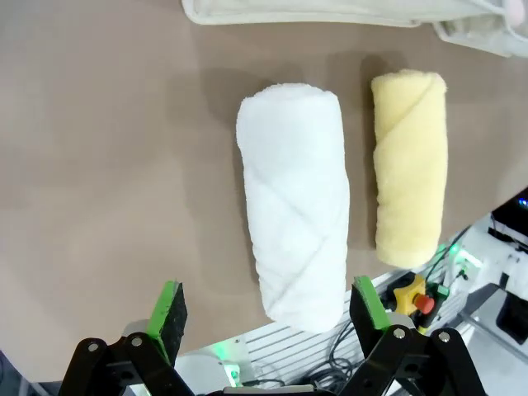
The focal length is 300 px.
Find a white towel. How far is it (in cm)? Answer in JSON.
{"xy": [297, 207], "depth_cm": 21.6}
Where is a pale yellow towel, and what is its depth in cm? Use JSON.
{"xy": [410, 164], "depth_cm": 27.1}
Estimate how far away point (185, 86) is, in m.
0.228
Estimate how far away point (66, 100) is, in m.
0.193
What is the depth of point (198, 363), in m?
0.469
